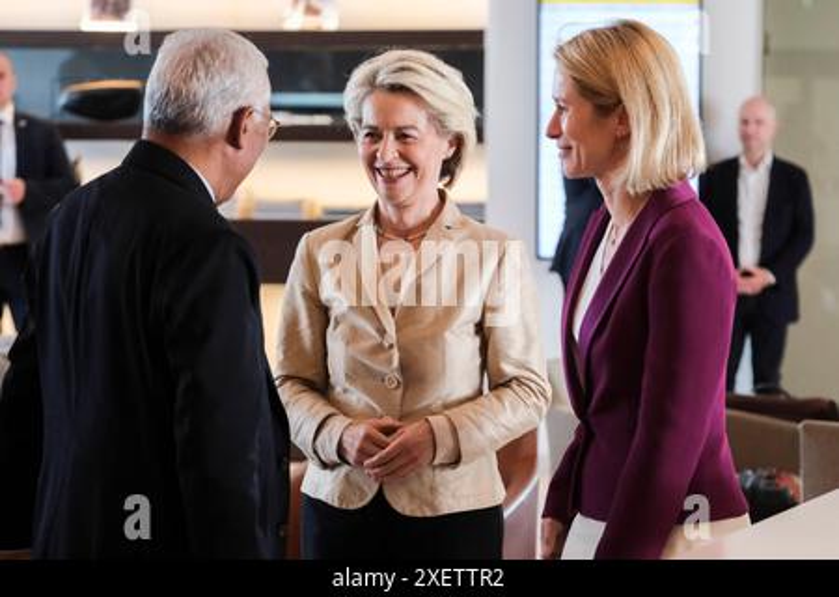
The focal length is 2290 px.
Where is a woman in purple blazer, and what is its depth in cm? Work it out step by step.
Position in the image: (642, 312)
Opposite edges: (627, 21), (649, 555)
Size in pixels = sqrt((649 - 627)^2 + (555 - 21)^2) = 534 px
Actual size ≈ 75.9 cm
Depth = focal length * actual size / size in pixels = 2290 * 75.9 / 534 = 325.5 cm
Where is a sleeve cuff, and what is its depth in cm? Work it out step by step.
Position in the image: (330, 441)
Opposite edges: (323, 467), (336, 415)
Size in pixels = sqrt((336 - 323)^2 + (467 - 415)^2) = 54 px
Actual size ≈ 8.4 cm
Depth = focal length * actual size / size in pixels = 2290 * 8.4 / 54 = 356.2 cm
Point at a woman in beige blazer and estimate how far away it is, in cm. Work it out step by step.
Position in the image: (409, 338)
Opposite edges: (405, 555), (412, 51)
Size in pixels = sqrt((412 - 405)^2 + (555 - 51)^2) = 504 px
Actual size ≈ 79.2 cm
Depth = focal length * actual size / size in pixels = 2290 * 79.2 / 504 = 359.9 cm
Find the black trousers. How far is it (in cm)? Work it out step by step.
Position in the image: (398, 532)
Opposite edges: (302, 530), (502, 536)
Size in pixels = sqrt((502 - 302)^2 + (536 - 530)^2) = 200 px
Actual size ≈ 31.5 cm
Depth = focal length * actual size / size in pixels = 2290 * 31.5 / 200 = 360.7 cm
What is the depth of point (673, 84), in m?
3.240
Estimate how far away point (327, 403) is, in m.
3.626
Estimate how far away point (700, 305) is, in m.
3.170
